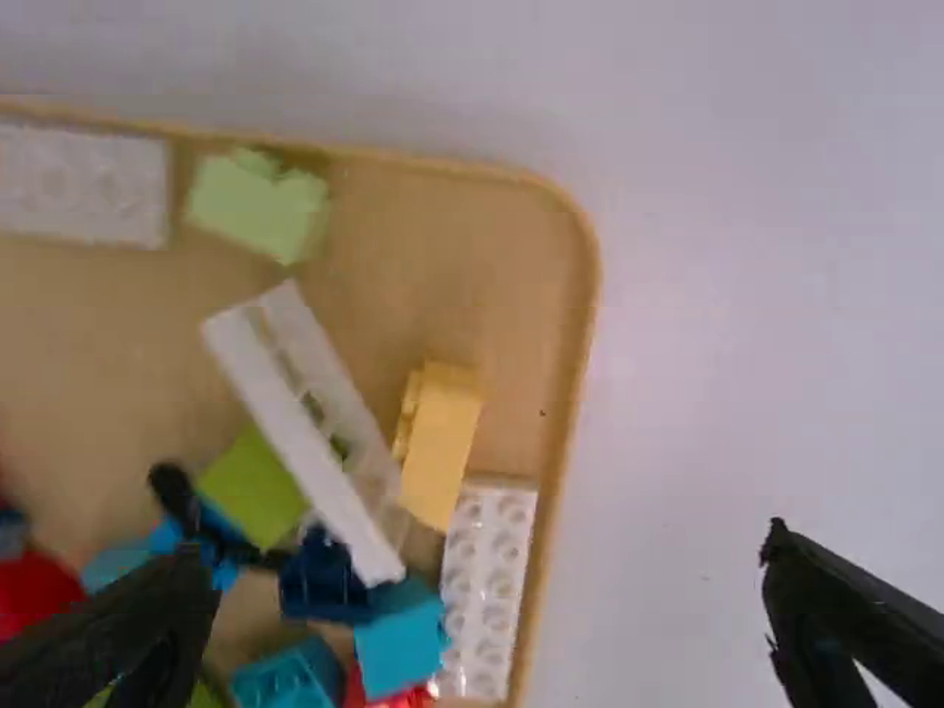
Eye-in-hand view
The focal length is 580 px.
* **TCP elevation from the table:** 0.123 m
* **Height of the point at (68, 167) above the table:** 0.016 m
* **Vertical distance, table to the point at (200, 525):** 0.029 m
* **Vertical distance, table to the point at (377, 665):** 0.034 m
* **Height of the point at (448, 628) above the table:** 0.015 m
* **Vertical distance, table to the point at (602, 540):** 0.000 m
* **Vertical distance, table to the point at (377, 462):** 0.021 m
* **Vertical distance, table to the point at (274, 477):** 0.033 m
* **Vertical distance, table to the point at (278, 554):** 0.031 m
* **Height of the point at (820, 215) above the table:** 0.000 m
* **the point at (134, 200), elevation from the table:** 0.015 m
